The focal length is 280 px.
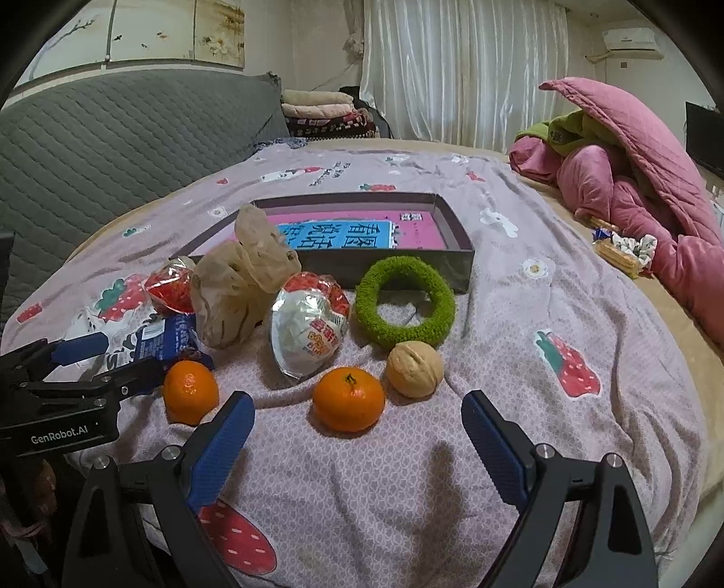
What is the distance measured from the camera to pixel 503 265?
0.893ft

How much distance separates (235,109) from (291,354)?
4.967ft

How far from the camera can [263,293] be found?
0.555 ft

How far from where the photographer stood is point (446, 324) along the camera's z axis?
179mm

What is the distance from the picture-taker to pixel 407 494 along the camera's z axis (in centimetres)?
11.0

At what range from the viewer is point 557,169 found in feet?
2.153

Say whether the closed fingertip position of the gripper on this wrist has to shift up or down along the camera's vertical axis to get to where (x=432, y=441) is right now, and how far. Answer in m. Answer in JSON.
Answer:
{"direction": "down", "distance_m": 0.028}

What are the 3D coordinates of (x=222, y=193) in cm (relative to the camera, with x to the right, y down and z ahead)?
(-31.9, -28.7, 54.8)

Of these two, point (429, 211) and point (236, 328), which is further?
point (429, 211)

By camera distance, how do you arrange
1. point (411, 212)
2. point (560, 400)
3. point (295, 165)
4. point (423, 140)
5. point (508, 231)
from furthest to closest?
point (423, 140) > point (295, 165) > point (411, 212) > point (508, 231) > point (560, 400)

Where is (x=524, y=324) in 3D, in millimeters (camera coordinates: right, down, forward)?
(126, 6, 187)

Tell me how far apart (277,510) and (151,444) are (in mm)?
93

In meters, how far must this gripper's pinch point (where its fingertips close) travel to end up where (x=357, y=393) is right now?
0.005

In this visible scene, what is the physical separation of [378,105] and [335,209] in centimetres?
251.8

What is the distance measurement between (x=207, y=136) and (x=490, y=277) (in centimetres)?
124.6

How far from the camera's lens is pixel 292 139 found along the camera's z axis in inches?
55.18

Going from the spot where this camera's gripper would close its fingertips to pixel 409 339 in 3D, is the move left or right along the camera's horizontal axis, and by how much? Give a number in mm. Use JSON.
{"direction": "right", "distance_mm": 31}

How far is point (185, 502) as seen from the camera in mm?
47

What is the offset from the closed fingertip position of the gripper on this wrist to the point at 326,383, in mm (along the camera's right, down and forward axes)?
(-18, -2, 11)

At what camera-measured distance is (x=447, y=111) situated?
6.783 ft

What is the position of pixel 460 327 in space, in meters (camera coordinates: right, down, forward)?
(0.074, 0.008, 0.195)

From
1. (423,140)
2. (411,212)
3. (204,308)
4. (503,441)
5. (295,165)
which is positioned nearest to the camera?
(503,441)

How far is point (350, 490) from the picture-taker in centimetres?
11.2

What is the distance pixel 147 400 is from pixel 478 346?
232 millimetres

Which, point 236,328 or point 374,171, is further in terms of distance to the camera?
point 374,171

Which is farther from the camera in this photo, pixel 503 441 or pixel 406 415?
pixel 406 415

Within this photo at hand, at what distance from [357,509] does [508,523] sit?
0.245 feet
